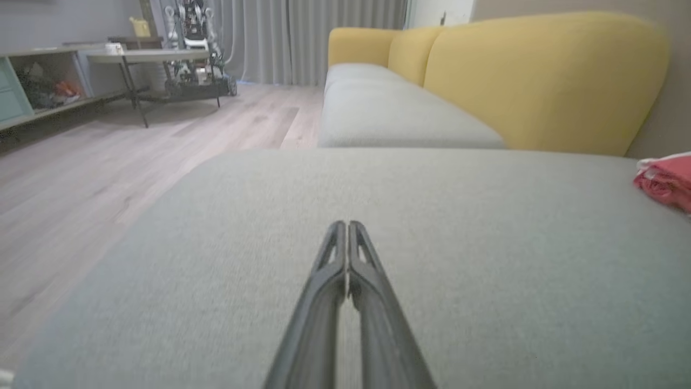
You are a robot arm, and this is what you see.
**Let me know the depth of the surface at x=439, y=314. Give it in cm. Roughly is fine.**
23 centimeters

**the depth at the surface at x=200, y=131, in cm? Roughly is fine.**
179 centimeters

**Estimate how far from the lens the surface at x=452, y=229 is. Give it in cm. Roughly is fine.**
31 centimeters

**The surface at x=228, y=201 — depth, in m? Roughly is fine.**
0.36 meters

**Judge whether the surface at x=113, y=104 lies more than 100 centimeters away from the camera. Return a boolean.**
True

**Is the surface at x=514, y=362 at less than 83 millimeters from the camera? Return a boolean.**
False

